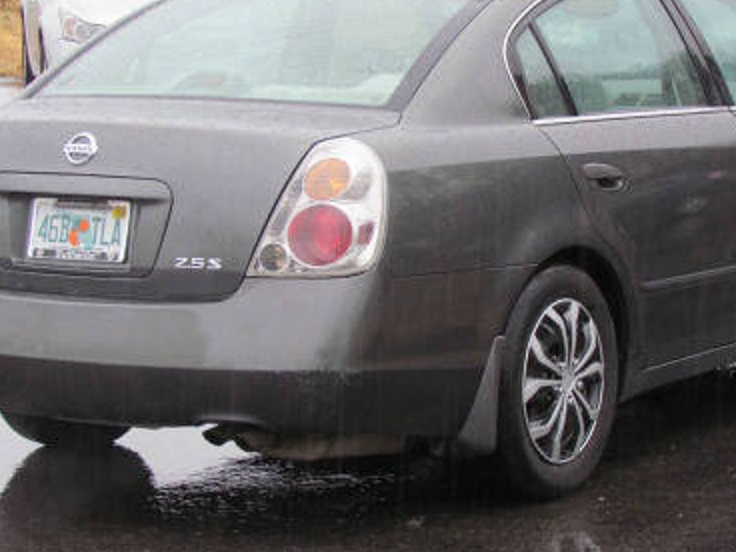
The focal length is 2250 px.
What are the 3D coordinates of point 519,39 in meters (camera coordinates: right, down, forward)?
(0.41, -0.65, 6.14)

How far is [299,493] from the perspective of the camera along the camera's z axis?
616 cm

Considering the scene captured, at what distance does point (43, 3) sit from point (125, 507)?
12546mm

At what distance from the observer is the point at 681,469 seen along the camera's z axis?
6331 millimetres

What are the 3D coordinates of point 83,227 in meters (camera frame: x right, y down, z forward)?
(-0.71, -0.12, 5.63)

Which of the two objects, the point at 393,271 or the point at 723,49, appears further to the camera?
the point at 723,49

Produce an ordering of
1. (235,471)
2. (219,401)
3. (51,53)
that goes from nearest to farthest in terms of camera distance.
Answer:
1. (219,401)
2. (235,471)
3. (51,53)

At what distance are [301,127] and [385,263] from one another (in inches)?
16.8

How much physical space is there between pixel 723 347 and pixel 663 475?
0.54 meters

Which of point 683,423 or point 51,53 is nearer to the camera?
point 683,423

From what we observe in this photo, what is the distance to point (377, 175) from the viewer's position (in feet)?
17.9

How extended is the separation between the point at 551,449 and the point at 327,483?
0.68 meters

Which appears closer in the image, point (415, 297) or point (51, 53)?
point (415, 297)

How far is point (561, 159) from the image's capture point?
599 cm

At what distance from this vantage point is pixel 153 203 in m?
5.55

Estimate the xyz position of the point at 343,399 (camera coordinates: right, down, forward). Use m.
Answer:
(-0.06, 0.29, 5.39)

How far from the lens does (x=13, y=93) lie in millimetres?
19841

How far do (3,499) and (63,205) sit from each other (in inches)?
36.9

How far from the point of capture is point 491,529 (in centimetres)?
573

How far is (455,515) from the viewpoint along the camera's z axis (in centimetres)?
588

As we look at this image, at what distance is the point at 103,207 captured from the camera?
18.4 feet

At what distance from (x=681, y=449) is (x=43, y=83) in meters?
2.13

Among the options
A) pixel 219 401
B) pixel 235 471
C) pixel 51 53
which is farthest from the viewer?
pixel 51 53
